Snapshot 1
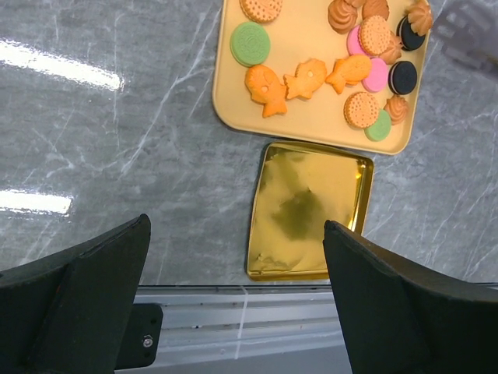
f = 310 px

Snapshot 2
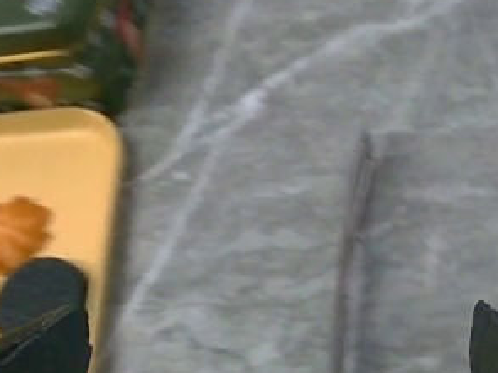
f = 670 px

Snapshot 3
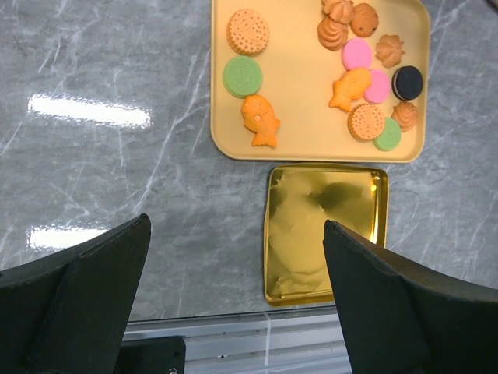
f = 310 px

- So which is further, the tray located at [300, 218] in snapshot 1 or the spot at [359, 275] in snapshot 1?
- the tray located at [300, 218] in snapshot 1
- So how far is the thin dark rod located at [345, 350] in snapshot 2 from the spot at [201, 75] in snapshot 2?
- 17.9 cm
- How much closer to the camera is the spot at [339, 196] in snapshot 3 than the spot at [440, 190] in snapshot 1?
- 12.0 cm
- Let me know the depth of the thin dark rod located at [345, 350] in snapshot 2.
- 28.0 cm
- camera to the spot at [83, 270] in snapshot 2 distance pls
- 31.6 cm
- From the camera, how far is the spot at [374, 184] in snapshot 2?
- 32.0 cm
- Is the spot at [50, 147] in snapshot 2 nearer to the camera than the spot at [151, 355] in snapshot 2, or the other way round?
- the spot at [151, 355] in snapshot 2
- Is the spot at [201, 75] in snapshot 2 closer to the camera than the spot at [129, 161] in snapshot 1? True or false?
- false
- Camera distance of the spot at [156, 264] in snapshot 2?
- 32.3 cm
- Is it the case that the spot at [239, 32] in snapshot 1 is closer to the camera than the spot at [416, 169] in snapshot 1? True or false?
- true
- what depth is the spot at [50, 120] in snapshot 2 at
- 37.1 cm
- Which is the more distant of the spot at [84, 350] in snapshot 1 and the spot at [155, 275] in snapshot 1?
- the spot at [155, 275] in snapshot 1
